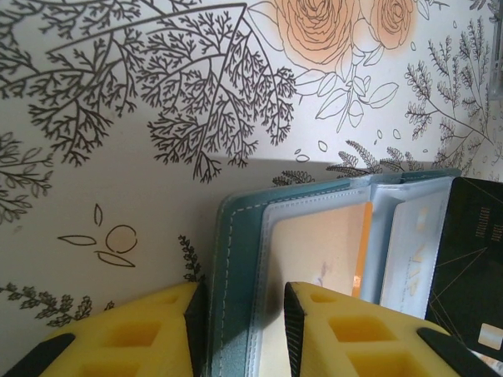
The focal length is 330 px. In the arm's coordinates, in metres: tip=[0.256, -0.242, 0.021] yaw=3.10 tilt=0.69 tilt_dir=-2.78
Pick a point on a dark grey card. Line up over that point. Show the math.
Dark grey card: pixel (470, 260)
Spot straight below the gripper: (245, 296)
Offset right in the image ≈ 0.127 m
Offset up in the image ≈ -0.021 m (measured in the arm's xy plane; from this camera angle, the point appears above the landing spot)
Image right, in the arm's axes = (cos(yaw), sin(yaw)) = (cos(3.10), sin(3.10)) = (-0.999, 0.042)
Image up, in the arm's axes = (-sin(yaw), cos(yaw)) = (-0.042, -0.999)
Move = offset right · image right + offset up · image up = 0.127 · (-0.999, 0.042) + (-0.021) · (-0.042, -0.999) = (-0.126, 0.026) m
Goal = tip + move = (0.256, -0.242) + (-0.126, 0.026) = (0.130, -0.216) m
Length of the move = √((-0.126)² + 0.026²) = 0.129 m
Lined up before moving (within 0.02 m)? 0.129 ≥ 0.02, so no
